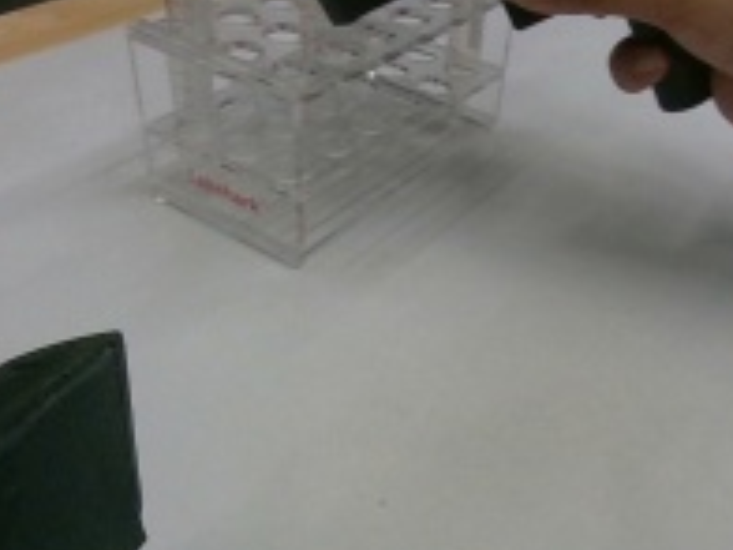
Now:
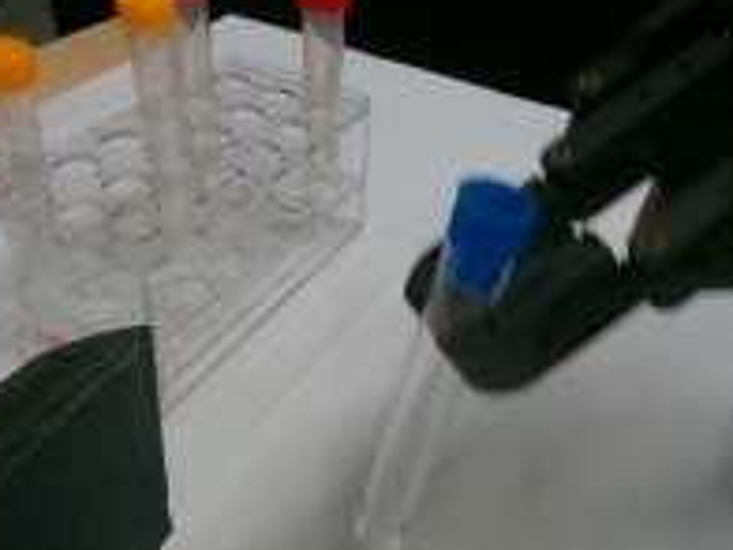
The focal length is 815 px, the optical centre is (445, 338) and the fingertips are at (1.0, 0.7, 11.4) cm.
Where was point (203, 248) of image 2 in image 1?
[349, 106]
